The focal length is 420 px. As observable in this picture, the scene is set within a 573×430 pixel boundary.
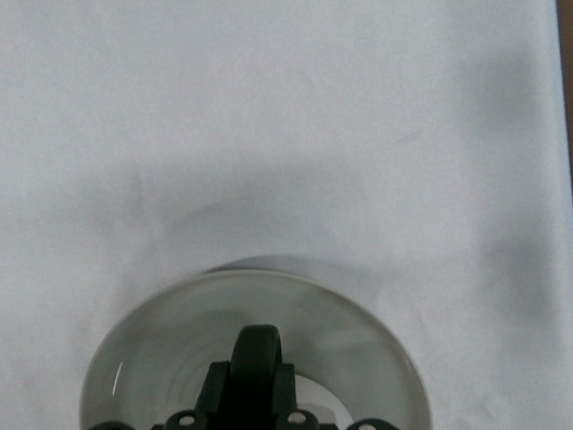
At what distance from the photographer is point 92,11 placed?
199 millimetres

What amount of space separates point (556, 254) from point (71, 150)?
0.250 meters

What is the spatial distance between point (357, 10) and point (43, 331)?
0.234 m

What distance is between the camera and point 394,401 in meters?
0.213

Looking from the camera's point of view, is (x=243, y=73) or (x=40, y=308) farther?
(x=40, y=308)

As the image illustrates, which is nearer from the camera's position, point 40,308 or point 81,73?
point 81,73

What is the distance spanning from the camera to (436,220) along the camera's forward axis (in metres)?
0.210

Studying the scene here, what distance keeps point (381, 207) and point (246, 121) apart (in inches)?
3.10

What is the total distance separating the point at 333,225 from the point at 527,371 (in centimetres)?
13.2

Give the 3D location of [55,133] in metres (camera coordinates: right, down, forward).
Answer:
(-0.116, -0.041, 0.210)

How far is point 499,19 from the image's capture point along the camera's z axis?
0.193 meters

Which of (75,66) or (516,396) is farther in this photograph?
(516,396)

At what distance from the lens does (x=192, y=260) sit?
0.718 ft

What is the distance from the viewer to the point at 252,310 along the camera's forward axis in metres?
0.209

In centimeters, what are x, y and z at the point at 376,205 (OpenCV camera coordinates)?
(4.4, -0.4, 21.0)

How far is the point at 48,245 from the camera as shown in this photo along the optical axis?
221mm

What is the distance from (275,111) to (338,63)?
37 mm

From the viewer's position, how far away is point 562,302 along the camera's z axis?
0.703ft

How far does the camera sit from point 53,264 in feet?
0.730

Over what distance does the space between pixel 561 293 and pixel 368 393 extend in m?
0.111

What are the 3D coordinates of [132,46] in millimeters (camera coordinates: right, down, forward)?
(-73, -80, 201)
